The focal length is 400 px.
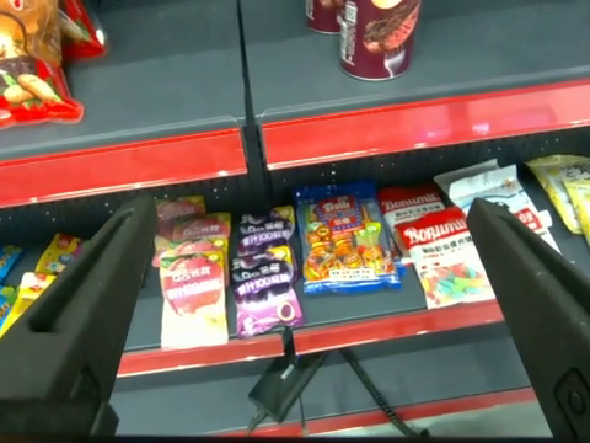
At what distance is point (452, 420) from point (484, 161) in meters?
0.643

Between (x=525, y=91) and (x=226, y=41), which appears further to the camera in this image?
(x=226, y=41)

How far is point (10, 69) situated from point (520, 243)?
42.5 centimetres

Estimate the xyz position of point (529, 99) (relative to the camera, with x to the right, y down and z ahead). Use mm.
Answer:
(203, -106, 351)

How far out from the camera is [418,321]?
0.670 meters

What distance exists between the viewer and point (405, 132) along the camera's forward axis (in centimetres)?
35.2

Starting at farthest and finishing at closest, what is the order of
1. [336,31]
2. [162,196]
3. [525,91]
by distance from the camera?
[162,196] → [336,31] → [525,91]

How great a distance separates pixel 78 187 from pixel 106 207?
51.8cm

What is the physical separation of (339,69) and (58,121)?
27.1 centimetres

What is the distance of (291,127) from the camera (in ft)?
1.123

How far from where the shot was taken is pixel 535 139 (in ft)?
2.702

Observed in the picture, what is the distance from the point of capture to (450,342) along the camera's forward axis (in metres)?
1.036

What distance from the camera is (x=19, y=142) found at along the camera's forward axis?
1.155 ft

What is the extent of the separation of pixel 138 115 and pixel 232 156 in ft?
0.324

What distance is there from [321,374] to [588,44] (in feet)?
2.833

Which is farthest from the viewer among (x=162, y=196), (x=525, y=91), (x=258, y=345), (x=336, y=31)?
(x=162, y=196)

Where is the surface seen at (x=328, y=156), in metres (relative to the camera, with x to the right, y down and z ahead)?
(0.030, -0.056, 0.353)

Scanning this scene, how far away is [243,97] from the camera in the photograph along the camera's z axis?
36.7cm

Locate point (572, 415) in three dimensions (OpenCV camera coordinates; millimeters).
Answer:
(58, 41, 84)

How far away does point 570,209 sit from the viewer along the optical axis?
29.84 inches

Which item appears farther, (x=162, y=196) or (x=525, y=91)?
(x=162, y=196)

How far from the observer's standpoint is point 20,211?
0.813 metres
